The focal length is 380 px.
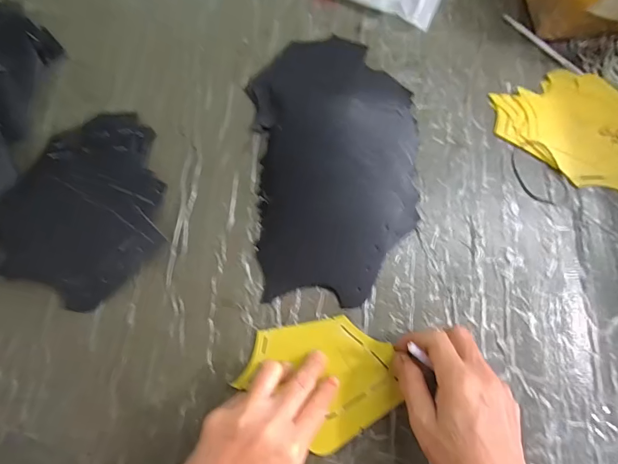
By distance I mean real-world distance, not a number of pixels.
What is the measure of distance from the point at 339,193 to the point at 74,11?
37.6 centimetres

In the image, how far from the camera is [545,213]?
37.5 cm

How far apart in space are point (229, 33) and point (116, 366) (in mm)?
368

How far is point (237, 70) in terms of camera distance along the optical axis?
16.46 inches

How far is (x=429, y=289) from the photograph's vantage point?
1.159ft

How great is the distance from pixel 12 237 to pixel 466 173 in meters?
0.43

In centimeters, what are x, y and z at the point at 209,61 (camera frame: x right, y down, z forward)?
(-11.2, -18.9, 42.2)

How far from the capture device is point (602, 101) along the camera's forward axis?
40.1cm

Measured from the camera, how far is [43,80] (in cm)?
39.7

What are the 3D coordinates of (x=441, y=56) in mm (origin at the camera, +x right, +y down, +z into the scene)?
(146, -193, 423)

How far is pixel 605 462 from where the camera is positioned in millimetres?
311

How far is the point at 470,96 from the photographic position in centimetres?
41.2

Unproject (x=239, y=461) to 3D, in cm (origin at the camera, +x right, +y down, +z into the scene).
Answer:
(-4.5, 14.8, 24.1)

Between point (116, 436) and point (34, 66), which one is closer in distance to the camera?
point (116, 436)

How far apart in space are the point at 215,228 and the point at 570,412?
1.158 feet

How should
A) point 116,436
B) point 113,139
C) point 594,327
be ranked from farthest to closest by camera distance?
point 113,139 > point 594,327 > point 116,436

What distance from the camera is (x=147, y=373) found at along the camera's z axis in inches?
12.80

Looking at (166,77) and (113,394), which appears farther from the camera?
(166,77)

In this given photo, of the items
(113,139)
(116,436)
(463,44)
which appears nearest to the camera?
(116,436)

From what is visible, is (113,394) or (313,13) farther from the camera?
(313,13)

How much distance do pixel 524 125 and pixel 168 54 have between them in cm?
39.0

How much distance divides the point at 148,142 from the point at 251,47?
15.8 centimetres

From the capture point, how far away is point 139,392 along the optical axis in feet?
1.05
